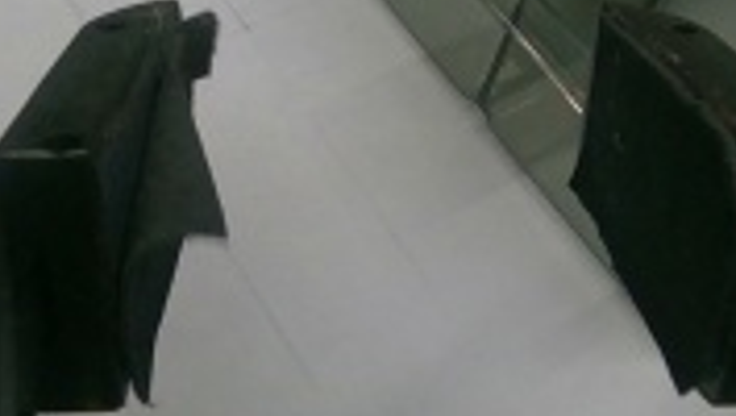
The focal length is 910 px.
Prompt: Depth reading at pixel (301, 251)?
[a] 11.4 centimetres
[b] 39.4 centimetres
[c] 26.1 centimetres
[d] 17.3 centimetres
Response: [d] 17.3 centimetres

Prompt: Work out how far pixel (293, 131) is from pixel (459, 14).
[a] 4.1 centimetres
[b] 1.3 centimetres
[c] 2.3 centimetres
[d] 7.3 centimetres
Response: [a] 4.1 centimetres

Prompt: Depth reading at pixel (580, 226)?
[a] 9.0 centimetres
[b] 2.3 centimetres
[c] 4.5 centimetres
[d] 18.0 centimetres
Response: [d] 18.0 centimetres

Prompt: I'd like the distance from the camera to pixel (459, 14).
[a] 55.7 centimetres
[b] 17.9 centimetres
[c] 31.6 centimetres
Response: [b] 17.9 centimetres

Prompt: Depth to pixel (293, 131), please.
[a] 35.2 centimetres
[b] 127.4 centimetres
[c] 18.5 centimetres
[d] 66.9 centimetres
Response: [c] 18.5 centimetres

